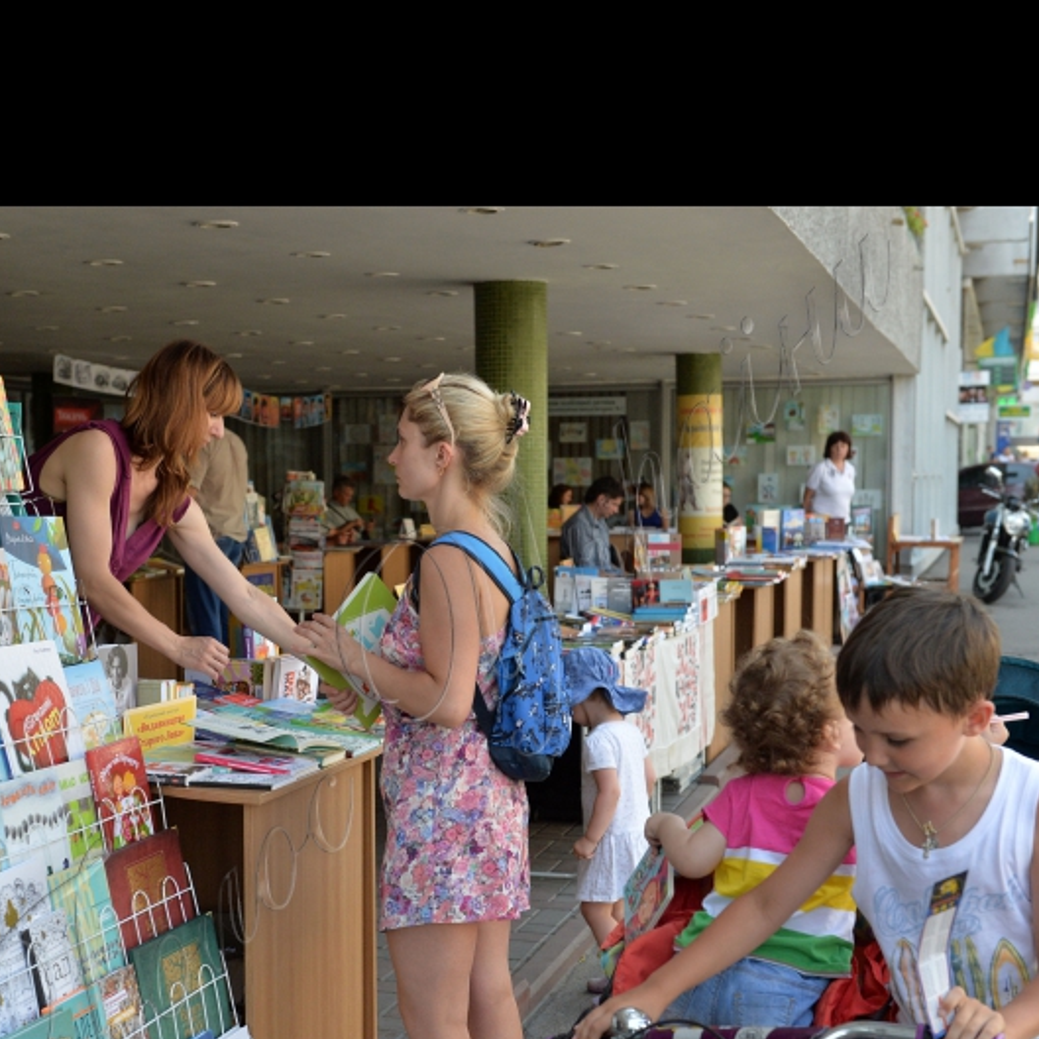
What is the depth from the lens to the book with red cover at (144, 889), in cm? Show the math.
Edges: (136, 841), (162, 934)
Physical size across the line of sight ≈ 19.6 cm
Apparent size = √((162 - 136)² + (934 - 841)²) = 97 px
Focal length ≈ 1490 px
Distance from the camera = focal length · physical size / apparent size = 1490 · 19.6 / 97 = 301.1 cm
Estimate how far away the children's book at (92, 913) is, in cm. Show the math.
Edges: (74, 866), (100, 979)
Physical size across the line of sight ≈ 21.6 cm
Apparent size = √((100 - 74)² + (979 - 866)²) = 116 px
Distance from the camera = focal length · physical size / apparent size = 1490 · 21.6 / 116 = 277.4 cm
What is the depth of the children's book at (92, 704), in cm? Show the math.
Edges: (82, 662), (105, 744)
Physical size across the line of sight ≈ 16.7 cm
Apparent size = √((105 - 82)² + (744 - 662)²) = 85 px
Distance from the camera = focal length · physical size / apparent size = 1490 · 16.7 / 85 = 292.7 cm
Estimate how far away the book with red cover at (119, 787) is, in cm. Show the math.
Edges: (111, 742), (131, 842)
Physical size across the line of sight ≈ 19.9 cm
Apparent size = √((131 - 111)² + (842 - 742)²) = 102 px
Distance from the camera = focal length · physical size / apparent size = 1490 · 19.9 / 102 = 290.7 cm
